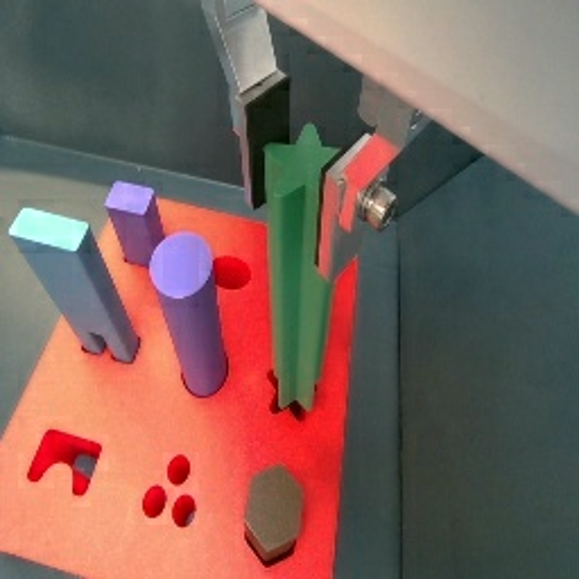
Give me the depth of the spot at x=206, y=487. approx. 9.2 inches
Of the spot at x=118, y=78 and the spot at x=356, y=500, which is a longer way from the camera? the spot at x=118, y=78
Estimate the distance from the camera to the spot at x=39, y=116. approx. 16.2 inches
Tell me if the spot at x=340, y=548 is beyond 20 inches from the camera. Return a boolean. false
Which is closer to where the photo was taken from, the spot at x=274, y=30 or the spot at x=35, y=394? the spot at x=35, y=394
Let me check the distance from the spot at x=340, y=548 to the spot at x=35, y=394. approx. 9.5 inches
